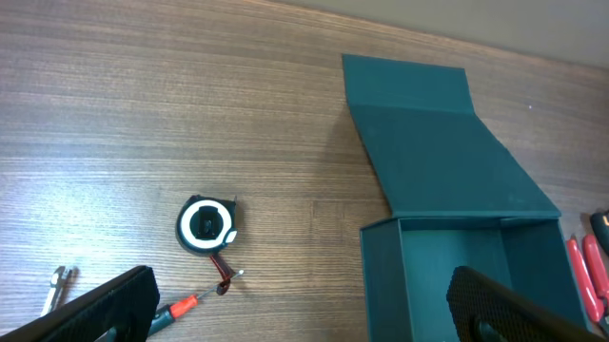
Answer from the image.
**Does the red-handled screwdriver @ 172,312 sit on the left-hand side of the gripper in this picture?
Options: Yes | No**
Yes

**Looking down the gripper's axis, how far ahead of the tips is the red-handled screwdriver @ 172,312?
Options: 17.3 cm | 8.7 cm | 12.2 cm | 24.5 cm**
12.2 cm

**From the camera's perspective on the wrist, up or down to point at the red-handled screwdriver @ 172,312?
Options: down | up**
down

